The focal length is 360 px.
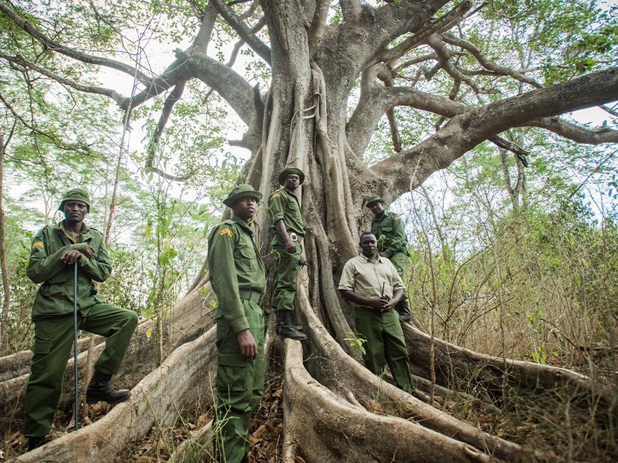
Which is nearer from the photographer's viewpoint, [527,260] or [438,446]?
[438,446]

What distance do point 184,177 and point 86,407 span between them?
2.15m

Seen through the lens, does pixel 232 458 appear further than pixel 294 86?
No

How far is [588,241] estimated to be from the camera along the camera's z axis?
4115 millimetres

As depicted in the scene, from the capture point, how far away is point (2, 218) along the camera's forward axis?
421cm

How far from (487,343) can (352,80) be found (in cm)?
462

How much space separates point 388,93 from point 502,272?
12.7ft

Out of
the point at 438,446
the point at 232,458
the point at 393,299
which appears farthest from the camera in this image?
the point at 393,299

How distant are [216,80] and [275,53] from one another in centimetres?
182

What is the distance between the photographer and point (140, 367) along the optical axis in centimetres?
380

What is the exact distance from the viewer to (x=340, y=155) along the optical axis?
5.49m

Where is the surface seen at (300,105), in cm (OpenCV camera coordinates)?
(-14, -182, 521)

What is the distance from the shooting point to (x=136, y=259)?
5.33 metres

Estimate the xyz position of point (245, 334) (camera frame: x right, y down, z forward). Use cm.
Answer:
(-46, 73, 253)

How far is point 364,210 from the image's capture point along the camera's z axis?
5.58 metres

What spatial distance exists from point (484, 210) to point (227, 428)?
13.7 feet

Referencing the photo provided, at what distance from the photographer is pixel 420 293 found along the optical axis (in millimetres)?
5287

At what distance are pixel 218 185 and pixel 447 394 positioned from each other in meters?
3.22

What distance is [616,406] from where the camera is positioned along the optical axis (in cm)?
198

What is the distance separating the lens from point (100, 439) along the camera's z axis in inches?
89.7

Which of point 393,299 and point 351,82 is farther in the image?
point 351,82

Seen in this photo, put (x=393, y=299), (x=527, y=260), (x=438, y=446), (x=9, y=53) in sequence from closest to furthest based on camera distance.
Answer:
(x=438, y=446)
(x=393, y=299)
(x=527, y=260)
(x=9, y=53)

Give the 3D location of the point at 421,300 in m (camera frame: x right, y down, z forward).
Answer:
(1.64, 1.03, 5.46)
